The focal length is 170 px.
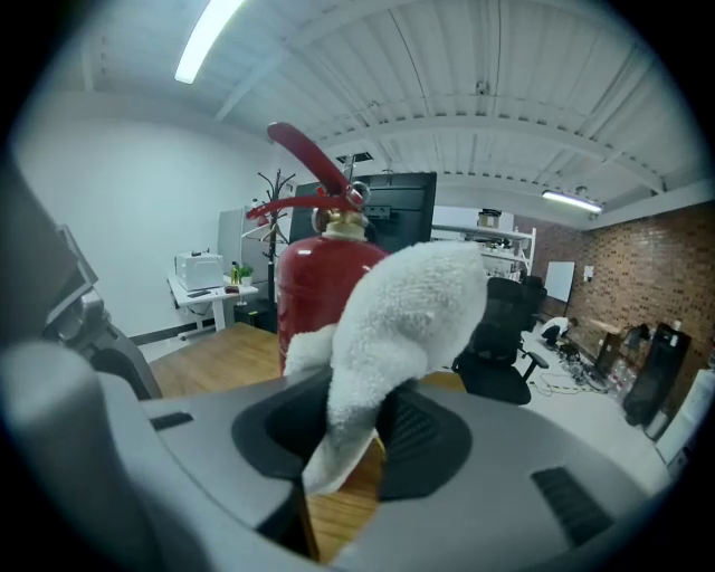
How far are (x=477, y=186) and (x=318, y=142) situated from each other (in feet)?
9.616

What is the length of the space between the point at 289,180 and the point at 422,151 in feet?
7.053

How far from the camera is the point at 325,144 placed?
7.218 feet

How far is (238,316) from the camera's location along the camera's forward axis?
1.472m

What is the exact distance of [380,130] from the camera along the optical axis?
5.727 feet

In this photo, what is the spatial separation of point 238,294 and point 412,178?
4.738ft

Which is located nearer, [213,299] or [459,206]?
[213,299]

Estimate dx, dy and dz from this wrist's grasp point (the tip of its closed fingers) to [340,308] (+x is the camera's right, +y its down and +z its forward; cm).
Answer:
(-0.6, -3.3, 2.6)

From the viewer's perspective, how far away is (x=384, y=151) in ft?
7.776

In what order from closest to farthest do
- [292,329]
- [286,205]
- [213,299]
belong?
[286,205]
[292,329]
[213,299]

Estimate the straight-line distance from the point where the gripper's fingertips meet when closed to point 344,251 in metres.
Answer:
0.083

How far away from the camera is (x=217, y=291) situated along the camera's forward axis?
1067 mm

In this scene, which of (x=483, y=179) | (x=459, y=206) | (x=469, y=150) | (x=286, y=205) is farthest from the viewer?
(x=459, y=206)

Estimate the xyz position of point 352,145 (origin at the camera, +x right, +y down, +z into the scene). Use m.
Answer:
(-0.050, -2.016, 2.057)

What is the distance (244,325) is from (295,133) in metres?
0.858

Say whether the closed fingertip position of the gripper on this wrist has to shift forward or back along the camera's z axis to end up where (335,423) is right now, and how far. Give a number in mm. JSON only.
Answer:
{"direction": "back", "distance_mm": 32}

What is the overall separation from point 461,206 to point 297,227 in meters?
3.346

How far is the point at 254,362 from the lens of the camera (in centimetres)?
49.0

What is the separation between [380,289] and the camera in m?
0.075

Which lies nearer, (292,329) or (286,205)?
(286,205)

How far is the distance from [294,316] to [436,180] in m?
1.133

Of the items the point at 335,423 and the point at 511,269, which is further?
the point at 511,269

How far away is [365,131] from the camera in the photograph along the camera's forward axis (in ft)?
6.026

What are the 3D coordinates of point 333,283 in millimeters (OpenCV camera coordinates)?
(-17, -1, 128)

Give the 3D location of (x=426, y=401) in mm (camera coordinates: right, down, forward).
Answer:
(31, 52, 62)

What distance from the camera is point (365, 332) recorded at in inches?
2.93

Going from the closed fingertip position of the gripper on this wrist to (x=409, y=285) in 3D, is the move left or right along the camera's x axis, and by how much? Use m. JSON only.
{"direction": "right", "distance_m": 0.030}
